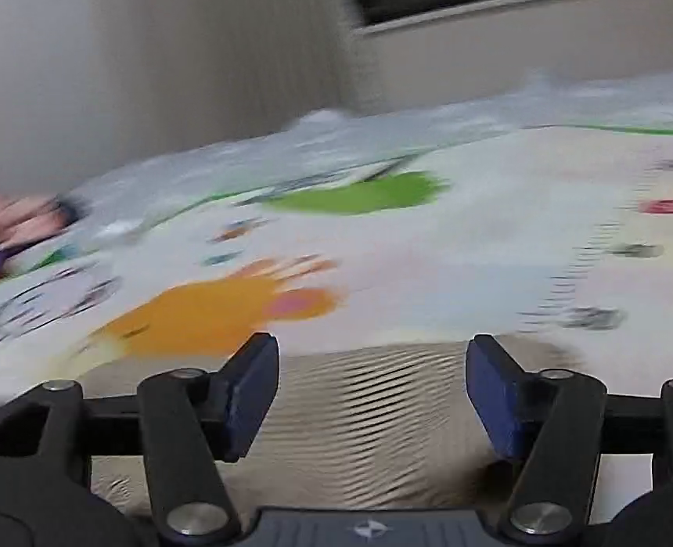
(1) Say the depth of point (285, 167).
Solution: 108.8 cm
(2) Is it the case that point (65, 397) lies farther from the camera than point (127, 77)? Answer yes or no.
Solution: No
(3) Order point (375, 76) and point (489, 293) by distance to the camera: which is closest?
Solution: Point (489, 293)
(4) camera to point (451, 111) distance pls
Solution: 125.2 cm
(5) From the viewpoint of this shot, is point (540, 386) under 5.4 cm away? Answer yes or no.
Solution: No
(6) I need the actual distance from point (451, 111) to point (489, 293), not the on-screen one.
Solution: 92.5 cm
